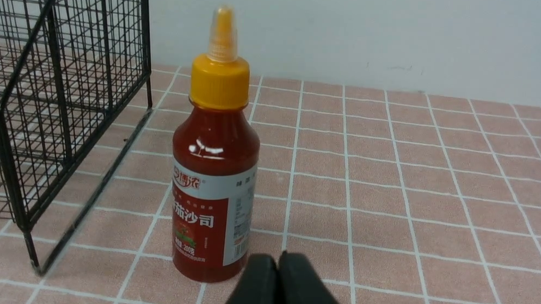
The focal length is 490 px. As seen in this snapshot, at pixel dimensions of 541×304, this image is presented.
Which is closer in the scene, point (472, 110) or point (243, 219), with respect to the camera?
point (243, 219)

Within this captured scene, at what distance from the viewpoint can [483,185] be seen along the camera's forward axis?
1.488 ft

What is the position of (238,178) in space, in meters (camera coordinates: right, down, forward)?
(-0.018, 0.015, 0.278)

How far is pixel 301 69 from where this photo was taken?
60.4cm

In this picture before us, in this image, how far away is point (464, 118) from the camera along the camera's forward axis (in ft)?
1.840

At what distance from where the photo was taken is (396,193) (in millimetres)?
430

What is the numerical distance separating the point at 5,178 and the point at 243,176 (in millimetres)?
131

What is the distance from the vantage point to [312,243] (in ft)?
1.205

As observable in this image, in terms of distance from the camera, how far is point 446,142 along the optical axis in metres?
0.513

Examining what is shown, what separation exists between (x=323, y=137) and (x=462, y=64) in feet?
0.689

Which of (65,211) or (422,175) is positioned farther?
(422,175)

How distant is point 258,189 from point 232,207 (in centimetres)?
13.0

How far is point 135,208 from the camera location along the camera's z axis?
385 mm

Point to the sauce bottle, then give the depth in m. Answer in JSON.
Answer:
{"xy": [214, 174], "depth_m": 0.270}

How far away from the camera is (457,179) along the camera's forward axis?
45.7 centimetres

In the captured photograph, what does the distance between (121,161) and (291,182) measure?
0.152 m

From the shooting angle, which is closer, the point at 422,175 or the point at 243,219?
the point at 243,219

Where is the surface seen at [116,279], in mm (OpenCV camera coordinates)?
(-101, 84, 322)
